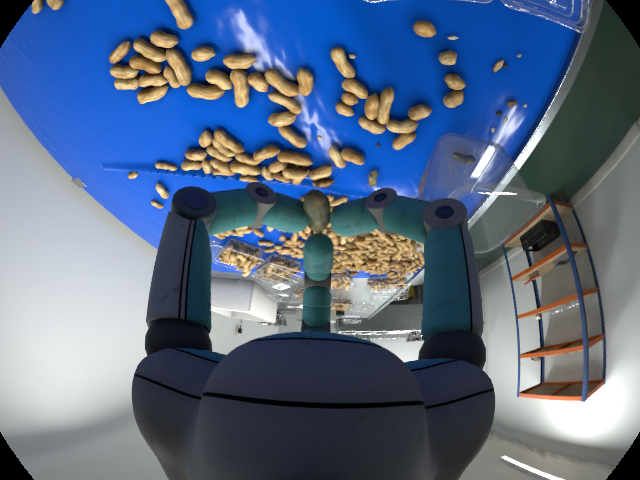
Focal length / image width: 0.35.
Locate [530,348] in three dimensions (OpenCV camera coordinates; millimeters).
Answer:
(2494, 1286, 1599)

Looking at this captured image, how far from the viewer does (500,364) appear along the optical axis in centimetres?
207.6

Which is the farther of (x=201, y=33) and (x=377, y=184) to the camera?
(x=377, y=184)

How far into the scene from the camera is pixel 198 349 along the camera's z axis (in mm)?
54

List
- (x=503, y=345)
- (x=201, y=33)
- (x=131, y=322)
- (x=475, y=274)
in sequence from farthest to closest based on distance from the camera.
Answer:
(x=503, y=345)
(x=131, y=322)
(x=201, y=33)
(x=475, y=274)

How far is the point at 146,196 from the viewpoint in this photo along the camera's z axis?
41.9cm

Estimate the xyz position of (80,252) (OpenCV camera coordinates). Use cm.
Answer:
(-73.7, 3.8, 40.8)

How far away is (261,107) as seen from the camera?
24.3 centimetres

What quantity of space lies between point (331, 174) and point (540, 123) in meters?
0.35

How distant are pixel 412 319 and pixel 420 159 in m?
2.38

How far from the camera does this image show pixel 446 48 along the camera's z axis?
0.15m

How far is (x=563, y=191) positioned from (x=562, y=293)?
1.03 m

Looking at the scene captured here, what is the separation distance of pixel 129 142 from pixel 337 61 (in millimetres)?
368

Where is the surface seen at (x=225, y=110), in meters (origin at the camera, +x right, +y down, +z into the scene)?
(-0.125, -0.171, 0.244)

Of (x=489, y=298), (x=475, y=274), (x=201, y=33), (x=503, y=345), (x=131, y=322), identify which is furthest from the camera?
(x=489, y=298)

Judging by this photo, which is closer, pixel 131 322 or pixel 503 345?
pixel 131 322

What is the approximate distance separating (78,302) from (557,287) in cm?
340.5

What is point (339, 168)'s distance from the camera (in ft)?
1.11

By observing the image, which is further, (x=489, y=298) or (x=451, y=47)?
(x=489, y=298)

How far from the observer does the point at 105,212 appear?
0.51 m

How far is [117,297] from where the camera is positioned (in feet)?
1.83

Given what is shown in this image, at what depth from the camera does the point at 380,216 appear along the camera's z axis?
121 millimetres

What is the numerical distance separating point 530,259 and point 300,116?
10.036 ft
